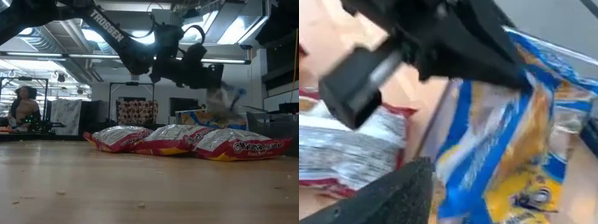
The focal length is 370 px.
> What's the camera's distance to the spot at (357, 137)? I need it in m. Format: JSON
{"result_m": 0.367}
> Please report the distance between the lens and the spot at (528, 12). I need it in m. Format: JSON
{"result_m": 1.880}
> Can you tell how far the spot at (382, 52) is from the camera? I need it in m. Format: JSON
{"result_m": 0.229}
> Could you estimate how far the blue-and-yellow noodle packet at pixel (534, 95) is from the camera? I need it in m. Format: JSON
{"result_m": 0.242}
